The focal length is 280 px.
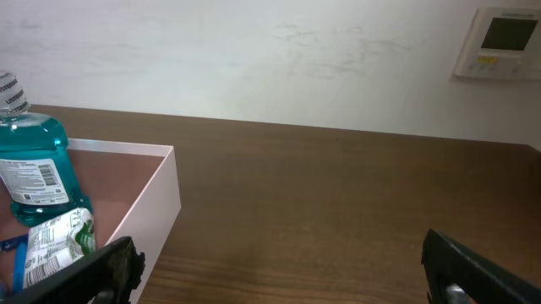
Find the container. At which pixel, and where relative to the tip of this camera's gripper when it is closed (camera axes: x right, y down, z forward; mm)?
[157,199], offset (-112, 15, 183)

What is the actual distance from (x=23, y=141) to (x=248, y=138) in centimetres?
35.6

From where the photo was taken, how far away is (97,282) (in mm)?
72

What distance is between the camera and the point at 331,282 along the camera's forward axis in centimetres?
27.8

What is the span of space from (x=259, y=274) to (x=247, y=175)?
0.184 metres

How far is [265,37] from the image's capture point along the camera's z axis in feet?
1.798

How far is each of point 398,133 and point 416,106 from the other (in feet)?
0.223

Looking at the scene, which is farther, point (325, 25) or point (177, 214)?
point (325, 25)

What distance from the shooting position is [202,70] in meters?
0.585

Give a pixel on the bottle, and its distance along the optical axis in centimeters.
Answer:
[30,160], 26.4 centimeters

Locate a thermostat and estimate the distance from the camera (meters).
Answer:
[502, 40], 0.508 meters

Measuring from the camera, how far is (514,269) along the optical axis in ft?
1.011

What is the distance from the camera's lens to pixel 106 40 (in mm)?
566

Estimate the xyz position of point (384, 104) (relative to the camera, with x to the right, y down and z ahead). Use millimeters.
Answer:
(253, -102, 597)

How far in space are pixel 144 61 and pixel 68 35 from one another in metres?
0.159

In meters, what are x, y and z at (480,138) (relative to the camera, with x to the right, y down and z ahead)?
(0.484, -0.028, 0.619)

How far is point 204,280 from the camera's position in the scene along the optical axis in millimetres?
269

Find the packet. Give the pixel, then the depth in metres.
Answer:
[56, 241], 0.262 metres

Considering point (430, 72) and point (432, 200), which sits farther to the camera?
point (430, 72)

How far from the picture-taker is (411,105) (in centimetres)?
59.2

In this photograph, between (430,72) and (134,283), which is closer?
(134,283)
